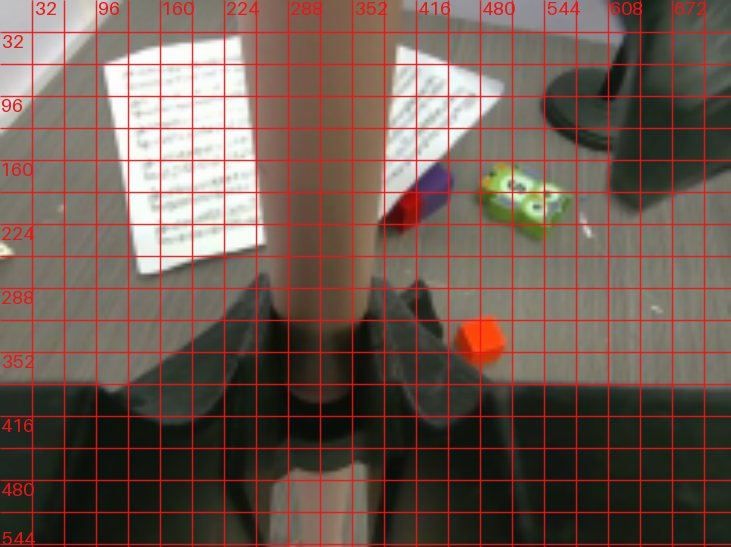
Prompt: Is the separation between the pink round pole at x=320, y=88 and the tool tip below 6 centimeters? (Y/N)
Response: N

